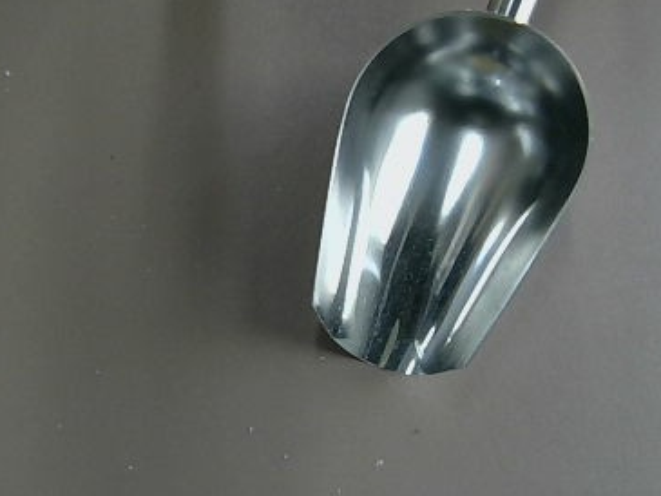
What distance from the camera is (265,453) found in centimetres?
35.6

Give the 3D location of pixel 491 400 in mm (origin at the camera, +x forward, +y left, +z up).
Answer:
(357, -69, -65)

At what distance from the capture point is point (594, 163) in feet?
1.227

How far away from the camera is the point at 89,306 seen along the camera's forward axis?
0.369 meters

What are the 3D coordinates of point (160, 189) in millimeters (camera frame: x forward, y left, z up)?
(378, 77, 27)

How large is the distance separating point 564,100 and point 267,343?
158 mm

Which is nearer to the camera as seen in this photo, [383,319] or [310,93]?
[383,319]

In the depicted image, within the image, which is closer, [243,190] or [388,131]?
[388,131]

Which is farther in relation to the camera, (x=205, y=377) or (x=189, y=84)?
(x=189, y=84)

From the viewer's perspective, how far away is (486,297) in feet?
1.115

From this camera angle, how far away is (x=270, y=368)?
362 mm

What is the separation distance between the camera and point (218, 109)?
0.384 m

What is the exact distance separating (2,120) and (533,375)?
266mm

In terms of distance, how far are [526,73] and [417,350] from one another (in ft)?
0.392

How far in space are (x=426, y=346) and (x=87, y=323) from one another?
5.88 inches

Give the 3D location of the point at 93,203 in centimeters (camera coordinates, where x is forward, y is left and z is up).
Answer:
(37.8, 10.8, 2.0)

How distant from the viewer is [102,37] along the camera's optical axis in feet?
1.287

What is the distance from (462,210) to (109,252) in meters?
0.157

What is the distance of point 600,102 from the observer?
1.244 ft

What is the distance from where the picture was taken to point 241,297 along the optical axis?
1.209 ft

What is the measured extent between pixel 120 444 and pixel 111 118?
14.8 cm
